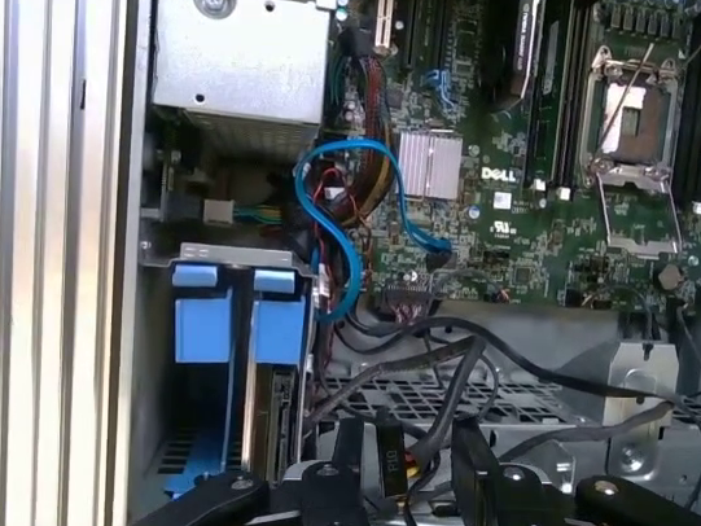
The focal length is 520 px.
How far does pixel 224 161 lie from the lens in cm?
32.9

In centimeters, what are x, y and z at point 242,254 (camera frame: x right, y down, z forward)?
(-4.3, -0.3, 20.7)

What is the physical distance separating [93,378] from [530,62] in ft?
1.11

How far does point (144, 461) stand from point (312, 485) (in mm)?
164

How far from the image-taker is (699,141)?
0.39 m

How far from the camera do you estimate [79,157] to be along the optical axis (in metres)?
0.33

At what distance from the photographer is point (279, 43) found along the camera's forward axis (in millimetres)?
195

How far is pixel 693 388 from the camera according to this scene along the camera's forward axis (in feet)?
1.33

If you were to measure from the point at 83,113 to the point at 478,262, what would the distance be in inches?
11.11

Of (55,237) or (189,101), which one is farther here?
(55,237)

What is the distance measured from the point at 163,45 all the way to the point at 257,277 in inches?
3.58

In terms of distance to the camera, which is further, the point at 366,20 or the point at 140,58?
the point at 366,20

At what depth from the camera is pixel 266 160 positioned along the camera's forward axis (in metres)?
0.31

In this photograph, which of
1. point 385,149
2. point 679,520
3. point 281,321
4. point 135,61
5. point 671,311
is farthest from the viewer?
point 671,311

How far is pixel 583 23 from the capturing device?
35.9 cm

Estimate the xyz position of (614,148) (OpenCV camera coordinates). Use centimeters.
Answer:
(19.7, -8.6, 37.8)

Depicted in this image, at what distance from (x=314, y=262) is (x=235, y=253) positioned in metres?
0.09

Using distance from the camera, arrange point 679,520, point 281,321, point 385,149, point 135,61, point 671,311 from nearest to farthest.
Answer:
point 679,520 → point 135,61 → point 281,321 → point 385,149 → point 671,311

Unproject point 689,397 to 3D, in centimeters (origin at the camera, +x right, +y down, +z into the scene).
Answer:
(26.6, 10.5, 38.8)

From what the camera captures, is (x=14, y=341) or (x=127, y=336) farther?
(x=14, y=341)

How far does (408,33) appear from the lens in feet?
1.13

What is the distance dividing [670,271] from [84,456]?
0.45m

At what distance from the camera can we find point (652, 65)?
0.38 m
